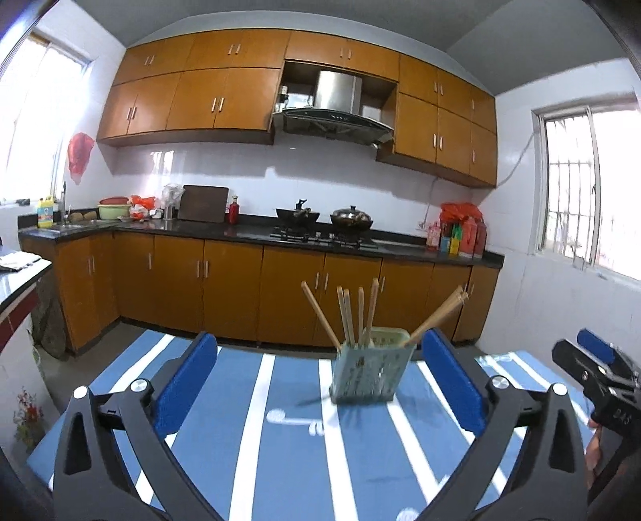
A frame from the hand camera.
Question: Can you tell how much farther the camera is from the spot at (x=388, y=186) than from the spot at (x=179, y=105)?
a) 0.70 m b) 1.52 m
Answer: a) 0.70 m

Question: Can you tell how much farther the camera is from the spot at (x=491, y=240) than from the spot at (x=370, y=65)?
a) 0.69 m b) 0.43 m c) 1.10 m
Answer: b) 0.43 m

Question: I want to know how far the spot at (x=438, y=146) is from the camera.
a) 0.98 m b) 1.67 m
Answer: b) 1.67 m

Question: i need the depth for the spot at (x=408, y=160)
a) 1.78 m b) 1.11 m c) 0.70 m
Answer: a) 1.78 m

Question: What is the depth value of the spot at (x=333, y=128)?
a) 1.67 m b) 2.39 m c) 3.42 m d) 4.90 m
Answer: a) 1.67 m

